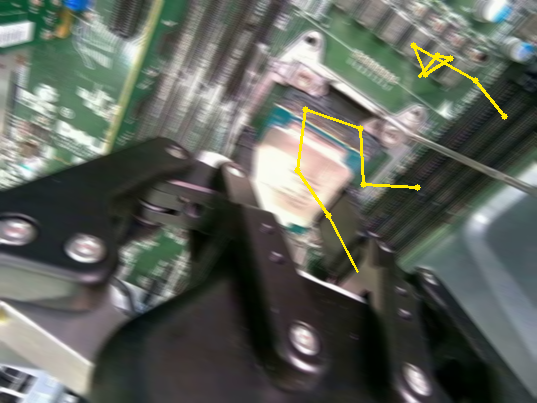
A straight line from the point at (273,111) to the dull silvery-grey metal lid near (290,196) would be four centimetres long.
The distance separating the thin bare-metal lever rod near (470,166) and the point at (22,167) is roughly twenty centimetres.
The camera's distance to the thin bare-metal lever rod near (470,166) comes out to eleven centimetres.
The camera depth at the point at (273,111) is fourteen centimetres.
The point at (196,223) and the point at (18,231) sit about five centimetres from each other.
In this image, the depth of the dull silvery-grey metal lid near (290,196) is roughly fifteen centimetres.
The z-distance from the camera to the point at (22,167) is seventeen centimetres.
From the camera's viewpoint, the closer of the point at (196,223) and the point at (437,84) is the point at (196,223).
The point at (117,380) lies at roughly five centimetres from the camera.
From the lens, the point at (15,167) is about eighteen centimetres away.
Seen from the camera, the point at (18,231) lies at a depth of six centimetres.
